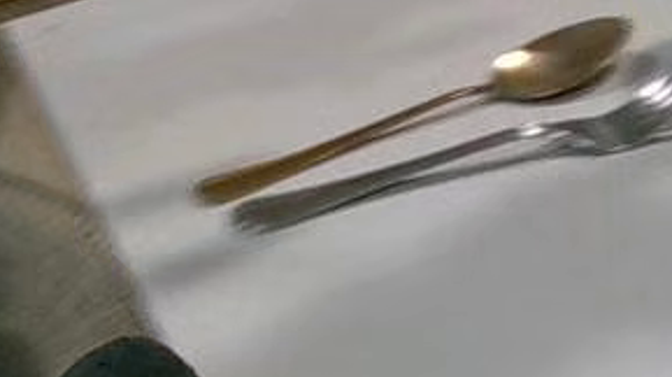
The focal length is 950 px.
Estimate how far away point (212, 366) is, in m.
0.290
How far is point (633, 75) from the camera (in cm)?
39.8
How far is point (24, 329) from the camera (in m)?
0.816
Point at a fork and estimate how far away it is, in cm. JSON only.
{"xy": [640, 122], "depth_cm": 36.9}
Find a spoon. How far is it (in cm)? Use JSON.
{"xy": [573, 57], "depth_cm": 38.8}
